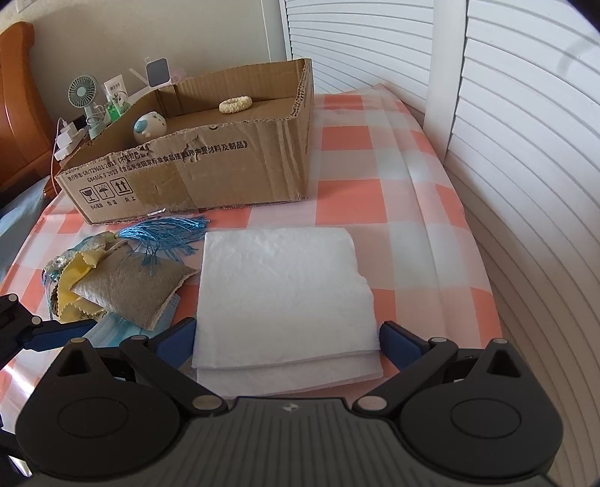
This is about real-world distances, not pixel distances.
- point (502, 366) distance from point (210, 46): 42.4 in
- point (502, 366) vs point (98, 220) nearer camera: point (502, 366)
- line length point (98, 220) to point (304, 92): 9.9 in
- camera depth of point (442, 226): 7.9 in
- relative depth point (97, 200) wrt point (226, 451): 7.4 in
